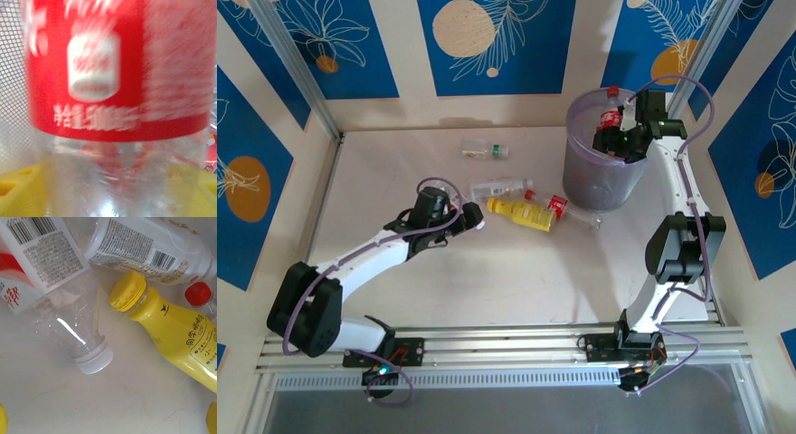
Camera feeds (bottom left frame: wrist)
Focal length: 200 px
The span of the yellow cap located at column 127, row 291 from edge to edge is 42 mm.
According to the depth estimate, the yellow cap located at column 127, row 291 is 190 mm from the camera.
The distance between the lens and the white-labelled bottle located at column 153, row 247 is 185 mm.
